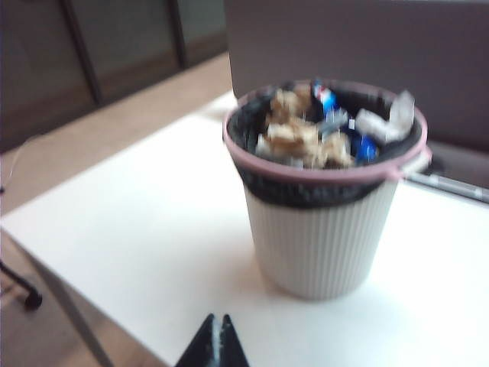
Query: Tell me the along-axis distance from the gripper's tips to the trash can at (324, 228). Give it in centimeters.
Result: 26.2cm
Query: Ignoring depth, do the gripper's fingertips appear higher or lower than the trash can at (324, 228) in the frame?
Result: lower
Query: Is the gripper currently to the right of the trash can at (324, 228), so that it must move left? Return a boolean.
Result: false
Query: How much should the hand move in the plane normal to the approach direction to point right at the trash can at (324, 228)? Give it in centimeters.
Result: 9.3cm right, 18.1cm down
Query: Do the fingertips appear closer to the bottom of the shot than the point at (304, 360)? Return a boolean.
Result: false
